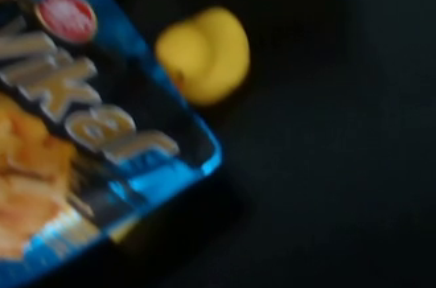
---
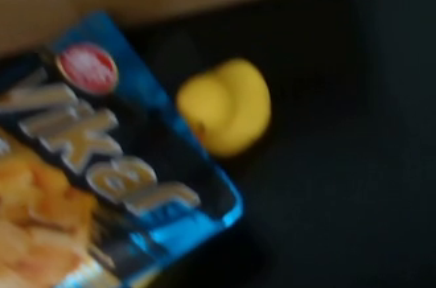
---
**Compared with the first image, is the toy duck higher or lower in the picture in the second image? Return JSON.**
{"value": "lower"}

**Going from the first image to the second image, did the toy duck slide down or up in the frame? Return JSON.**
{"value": "down"}

